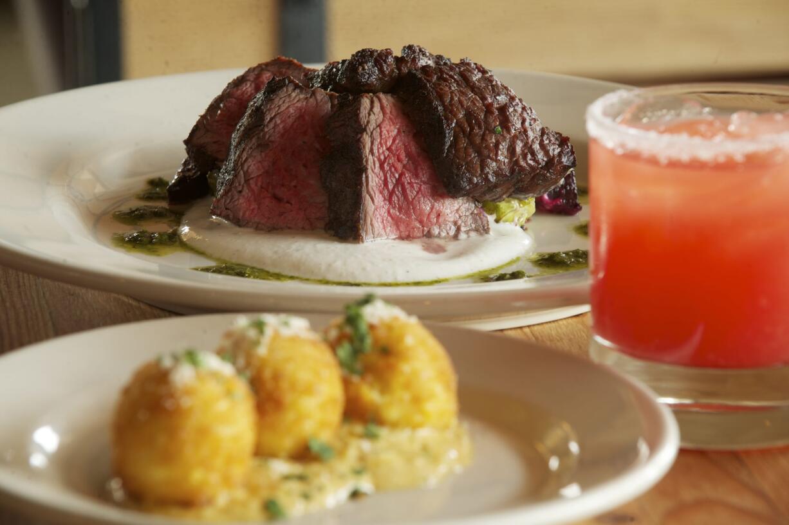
Distance between the grilled hangar steak at <373, 149> and the creamy sauce under croquette at <334, 473> please
Approximately 10.3 inches.
Tell me the distance from the viewpoint to the steak slice at <482, 134>.
25.1 inches from the camera.
Looking from the camera, how much further away is the grilled hangar steak at <373, 149> than the spot at pixel <608, 379>?
8.3 inches.
What's nearer the camera in this picture, the creamy sauce under croquette at <334, 473> or the white cream sauce at <352, 255>?
Pretty sure it's the creamy sauce under croquette.
closer one? the spot at pixel <717, 447> / the golden fried croquette at <183, 430>
The golden fried croquette at <183, 430> is closer to the camera.
How far apart, point to point, are the chopped parsley garnish at <356, 336> and the white cream sauce at <352, 255>?
My estimate is 8.0 inches.
